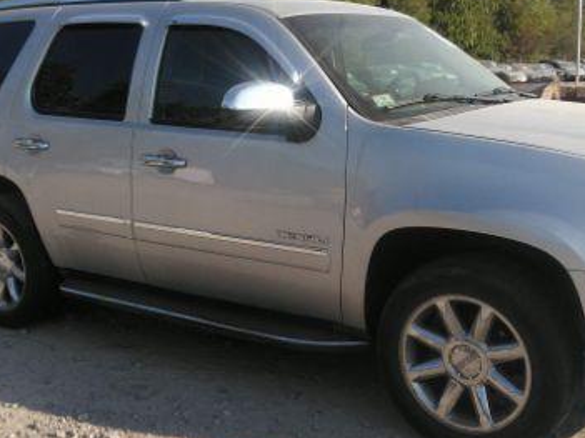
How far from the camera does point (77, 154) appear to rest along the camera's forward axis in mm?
4608

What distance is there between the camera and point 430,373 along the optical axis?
3.46 metres

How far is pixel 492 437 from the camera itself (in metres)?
3.32

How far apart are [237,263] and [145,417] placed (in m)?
0.83

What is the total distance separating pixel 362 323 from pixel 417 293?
0.42 metres

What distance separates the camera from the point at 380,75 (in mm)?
4003

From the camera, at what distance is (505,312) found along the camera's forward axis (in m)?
3.20

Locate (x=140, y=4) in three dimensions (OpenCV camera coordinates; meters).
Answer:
(-0.81, -1.15, 4.61)

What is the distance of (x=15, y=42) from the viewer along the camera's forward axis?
5.17 m

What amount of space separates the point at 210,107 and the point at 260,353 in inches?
56.1

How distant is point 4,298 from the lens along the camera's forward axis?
525cm

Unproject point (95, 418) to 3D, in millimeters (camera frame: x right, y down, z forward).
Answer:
(-914, 932, 3955)

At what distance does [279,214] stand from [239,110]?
0.50 meters

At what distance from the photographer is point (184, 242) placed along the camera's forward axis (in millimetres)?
4223

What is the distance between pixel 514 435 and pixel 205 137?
196 cm

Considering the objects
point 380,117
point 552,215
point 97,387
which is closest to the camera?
point 552,215

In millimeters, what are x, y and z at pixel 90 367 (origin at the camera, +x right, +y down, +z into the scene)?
(-1086, 801, 4592)

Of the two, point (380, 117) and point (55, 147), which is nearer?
point (380, 117)

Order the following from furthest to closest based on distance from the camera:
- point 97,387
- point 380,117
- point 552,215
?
point 97,387, point 380,117, point 552,215

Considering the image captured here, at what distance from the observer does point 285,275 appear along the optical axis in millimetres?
3889

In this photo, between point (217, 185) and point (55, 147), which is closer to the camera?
point (217, 185)

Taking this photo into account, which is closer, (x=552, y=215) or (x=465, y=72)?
(x=552, y=215)

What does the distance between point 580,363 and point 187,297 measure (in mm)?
2040
